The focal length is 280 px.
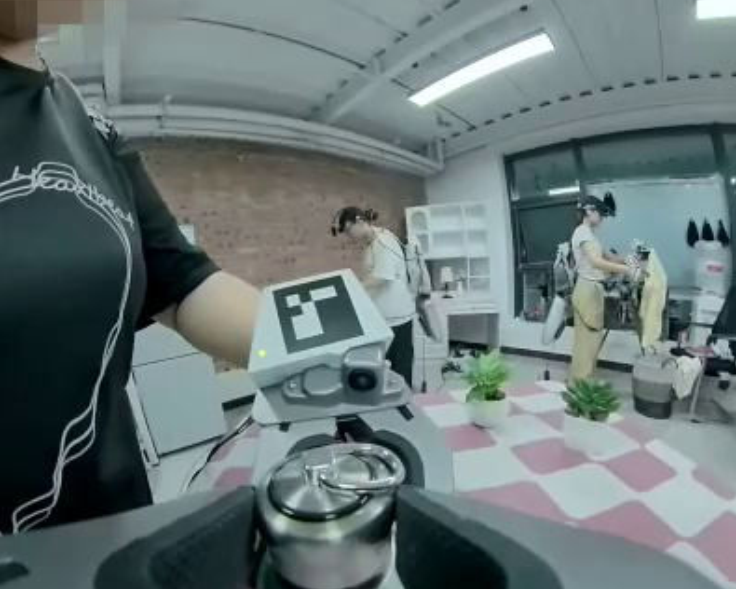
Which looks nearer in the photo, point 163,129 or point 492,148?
point 163,129

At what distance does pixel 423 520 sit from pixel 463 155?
4280 mm

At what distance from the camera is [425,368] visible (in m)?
2.922

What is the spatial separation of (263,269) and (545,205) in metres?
3.358

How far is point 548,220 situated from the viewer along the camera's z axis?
329.6cm

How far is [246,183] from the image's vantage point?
2451mm

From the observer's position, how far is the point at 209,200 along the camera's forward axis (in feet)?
7.271

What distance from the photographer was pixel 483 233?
3.423 metres

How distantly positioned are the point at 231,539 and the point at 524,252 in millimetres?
4125

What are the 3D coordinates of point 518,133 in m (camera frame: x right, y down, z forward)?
(1.762, -1.906, 3.042)

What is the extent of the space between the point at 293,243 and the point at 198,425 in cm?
188.5

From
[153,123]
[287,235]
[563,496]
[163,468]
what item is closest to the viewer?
[563,496]

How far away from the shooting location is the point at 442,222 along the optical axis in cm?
346.2

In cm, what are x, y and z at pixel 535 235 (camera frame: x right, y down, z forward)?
(211.9, -79.3, 343.8)

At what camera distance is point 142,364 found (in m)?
1.363

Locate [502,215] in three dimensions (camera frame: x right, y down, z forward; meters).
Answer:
(1.657, -1.008, 3.437)

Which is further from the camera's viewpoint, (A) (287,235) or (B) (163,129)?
(A) (287,235)

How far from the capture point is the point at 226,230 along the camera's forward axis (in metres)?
2.311

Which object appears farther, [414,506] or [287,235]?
[287,235]

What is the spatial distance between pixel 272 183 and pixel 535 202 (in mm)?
3067

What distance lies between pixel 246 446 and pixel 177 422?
1.723 metres

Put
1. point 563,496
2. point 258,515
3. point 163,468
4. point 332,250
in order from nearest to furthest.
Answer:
point 258,515, point 563,496, point 163,468, point 332,250

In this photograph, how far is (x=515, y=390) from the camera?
0.460 meters
